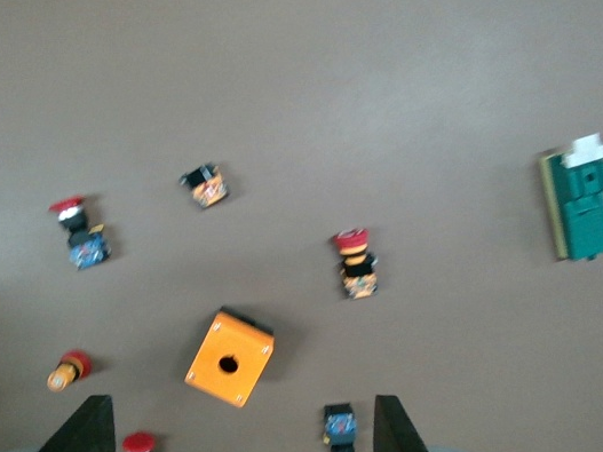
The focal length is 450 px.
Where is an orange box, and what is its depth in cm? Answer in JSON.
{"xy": [236, 350], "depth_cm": 48.0}
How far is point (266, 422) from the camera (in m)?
0.563
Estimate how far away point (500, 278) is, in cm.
52.5
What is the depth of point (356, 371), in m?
0.549
